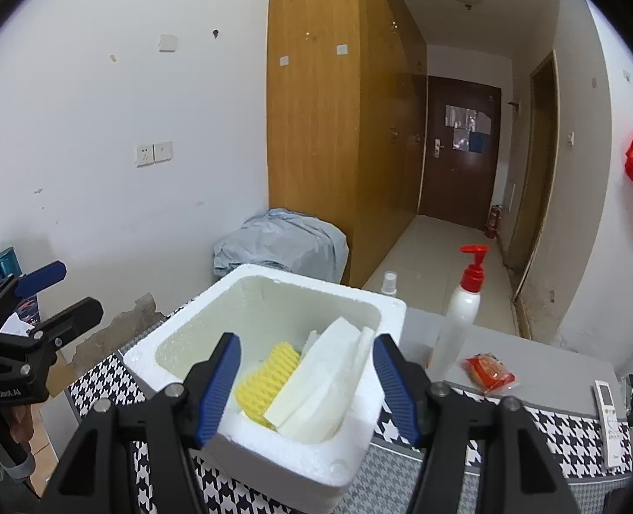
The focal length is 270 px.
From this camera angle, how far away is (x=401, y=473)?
0.205 metres

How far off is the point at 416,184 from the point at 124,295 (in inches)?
128.19

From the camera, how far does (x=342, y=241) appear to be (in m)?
1.433

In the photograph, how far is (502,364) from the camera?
0.308 meters

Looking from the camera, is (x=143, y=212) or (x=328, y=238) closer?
(x=143, y=212)

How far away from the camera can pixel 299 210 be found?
1.588 meters

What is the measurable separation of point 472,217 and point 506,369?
11.548 feet

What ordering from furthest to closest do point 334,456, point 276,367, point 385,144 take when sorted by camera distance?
point 385,144 > point 276,367 > point 334,456

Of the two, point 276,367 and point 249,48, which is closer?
point 276,367

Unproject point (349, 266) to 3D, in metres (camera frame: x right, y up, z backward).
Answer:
(0.198, -0.053, -1.561)

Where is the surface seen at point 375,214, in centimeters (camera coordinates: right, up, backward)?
(40.1, 28.9, -176.2)

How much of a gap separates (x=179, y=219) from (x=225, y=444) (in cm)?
119.9

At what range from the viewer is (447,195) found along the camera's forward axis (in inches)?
129.83

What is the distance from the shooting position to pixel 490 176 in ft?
9.451

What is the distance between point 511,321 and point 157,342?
6.817ft

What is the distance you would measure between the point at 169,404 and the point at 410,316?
45.9 centimetres

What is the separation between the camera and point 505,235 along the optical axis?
8.084ft

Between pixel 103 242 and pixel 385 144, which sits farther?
pixel 385 144

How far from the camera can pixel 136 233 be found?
931mm

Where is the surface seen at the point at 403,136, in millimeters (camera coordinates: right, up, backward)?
(769, 1061, -2061)

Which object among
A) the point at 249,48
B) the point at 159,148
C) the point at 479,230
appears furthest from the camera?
the point at 479,230

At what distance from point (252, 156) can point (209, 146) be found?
1.061 ft

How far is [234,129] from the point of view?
1.254m
